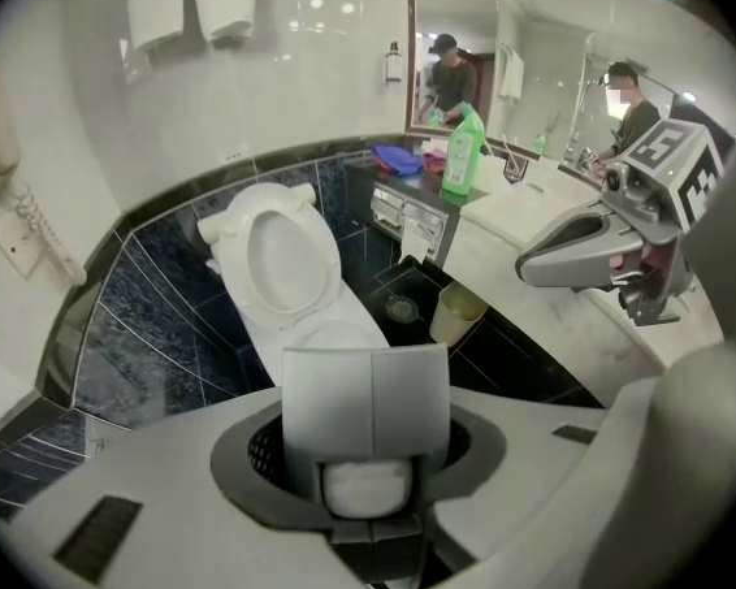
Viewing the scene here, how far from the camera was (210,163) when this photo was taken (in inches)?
16.26

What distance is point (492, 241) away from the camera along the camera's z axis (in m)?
0.43

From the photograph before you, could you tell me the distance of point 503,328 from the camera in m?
1.07

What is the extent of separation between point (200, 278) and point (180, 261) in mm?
111

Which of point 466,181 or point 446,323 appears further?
point 446,323

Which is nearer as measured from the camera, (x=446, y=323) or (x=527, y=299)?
(x=527, y=299)

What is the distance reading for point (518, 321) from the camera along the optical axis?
468 mm

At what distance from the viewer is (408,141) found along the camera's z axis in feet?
2.59

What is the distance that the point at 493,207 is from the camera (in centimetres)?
45.5

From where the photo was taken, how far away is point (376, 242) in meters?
1.16

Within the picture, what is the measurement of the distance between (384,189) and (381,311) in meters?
0.76

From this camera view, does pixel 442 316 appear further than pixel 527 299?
Yes

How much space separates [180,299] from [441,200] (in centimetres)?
97.7

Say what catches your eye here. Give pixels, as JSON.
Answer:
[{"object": "bin", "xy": [460, 314]}]

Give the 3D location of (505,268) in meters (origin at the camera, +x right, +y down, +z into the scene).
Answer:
(0.341, -0.060, 0.435)

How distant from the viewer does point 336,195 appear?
2.572 feet

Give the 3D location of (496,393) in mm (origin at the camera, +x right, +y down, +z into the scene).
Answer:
(656, 512, 870)

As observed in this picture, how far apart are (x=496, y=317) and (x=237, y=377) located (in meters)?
1.45
